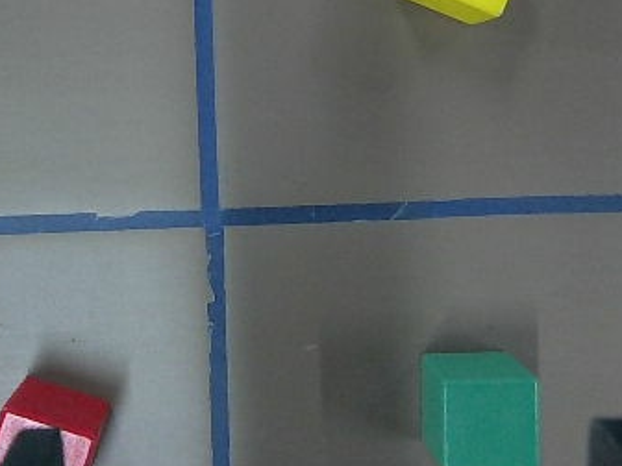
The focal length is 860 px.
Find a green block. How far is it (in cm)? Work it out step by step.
Position in the image: (480, 415)
Edges: (421, 415), (539, 415)
Size in the image = 539 - 421 = 118 px
Physical size ≈ 6.3 cm
Depth = focal length · physical size / size in the image = 860 · 6.3 / 118 = 45.9 cm
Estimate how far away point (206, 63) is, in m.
0.470
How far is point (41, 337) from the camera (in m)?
0.472
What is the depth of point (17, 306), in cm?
47.1
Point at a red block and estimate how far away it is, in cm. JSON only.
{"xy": [67, 404], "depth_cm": 45.9}
